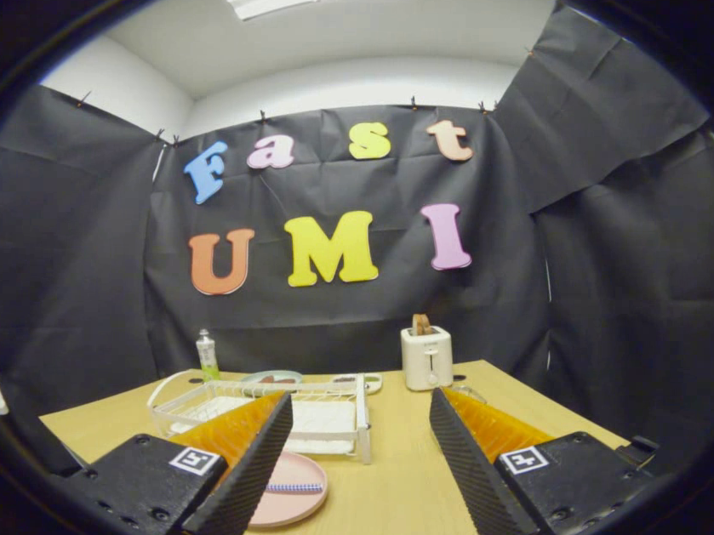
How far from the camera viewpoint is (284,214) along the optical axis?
43.82 inches

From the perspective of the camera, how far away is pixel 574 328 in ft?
2.496

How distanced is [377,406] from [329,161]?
3.675 ft

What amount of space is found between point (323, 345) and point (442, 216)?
2.497 ft

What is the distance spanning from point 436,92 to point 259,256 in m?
1.452

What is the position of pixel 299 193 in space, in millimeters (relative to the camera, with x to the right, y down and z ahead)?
(-250, -370, 1132)

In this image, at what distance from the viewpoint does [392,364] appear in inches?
38.33

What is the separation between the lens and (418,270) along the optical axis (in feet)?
3.429

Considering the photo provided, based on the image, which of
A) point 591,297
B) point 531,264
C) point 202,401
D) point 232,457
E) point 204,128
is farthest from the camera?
point 204,128

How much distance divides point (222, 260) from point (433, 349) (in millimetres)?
926

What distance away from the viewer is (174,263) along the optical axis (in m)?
1.057

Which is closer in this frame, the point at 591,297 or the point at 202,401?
the point at 202,401

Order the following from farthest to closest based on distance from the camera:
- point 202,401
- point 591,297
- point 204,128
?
point 204,128 > point 591,297 > point 202,401

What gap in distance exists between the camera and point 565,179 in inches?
29.27

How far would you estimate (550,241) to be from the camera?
0.922 metres

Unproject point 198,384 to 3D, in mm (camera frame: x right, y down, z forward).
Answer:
(-529, 430, 712)

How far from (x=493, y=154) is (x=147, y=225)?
5.759ft

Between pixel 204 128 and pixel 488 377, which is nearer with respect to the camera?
pixel 488 377

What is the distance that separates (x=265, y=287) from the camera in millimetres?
1050

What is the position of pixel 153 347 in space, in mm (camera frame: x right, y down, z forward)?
(-958, 401, 961)

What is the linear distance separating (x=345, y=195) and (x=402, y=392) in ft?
2.917

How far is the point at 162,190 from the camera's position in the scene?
1118 mm

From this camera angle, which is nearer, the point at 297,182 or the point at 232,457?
the point at 232,457
